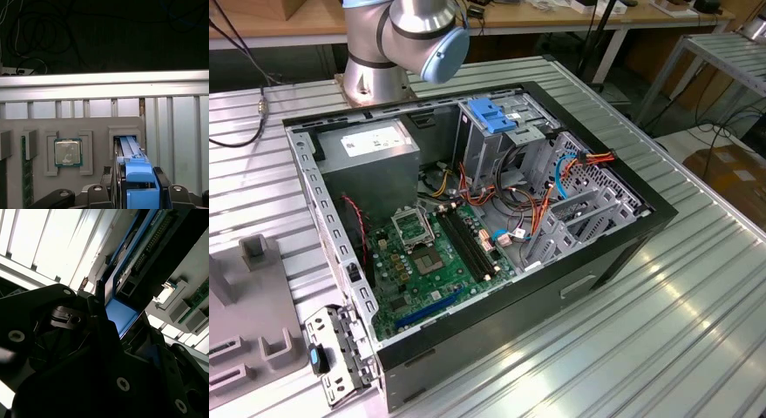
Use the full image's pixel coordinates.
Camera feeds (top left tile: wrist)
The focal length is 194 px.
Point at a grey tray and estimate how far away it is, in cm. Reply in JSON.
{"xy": [96, 127], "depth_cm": 26.9}
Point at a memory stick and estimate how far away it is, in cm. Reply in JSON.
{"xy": [24, 171], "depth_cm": 24.3}
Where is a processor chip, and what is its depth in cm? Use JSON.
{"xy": [68, 152], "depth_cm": 25.5}
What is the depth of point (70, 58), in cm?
108.9
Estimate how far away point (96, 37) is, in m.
1.09
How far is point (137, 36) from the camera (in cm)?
109.9
